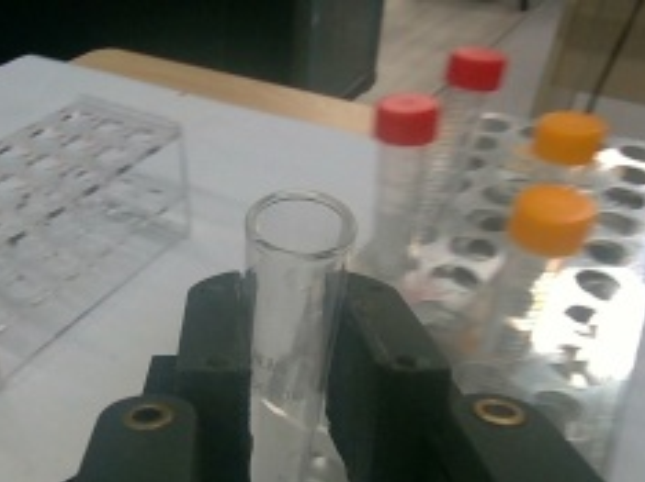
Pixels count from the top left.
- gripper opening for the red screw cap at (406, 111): 19 mm
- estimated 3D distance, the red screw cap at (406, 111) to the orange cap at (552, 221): 59 mm
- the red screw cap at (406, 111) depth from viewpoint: 188 mm
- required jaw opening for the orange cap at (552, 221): 20 mm
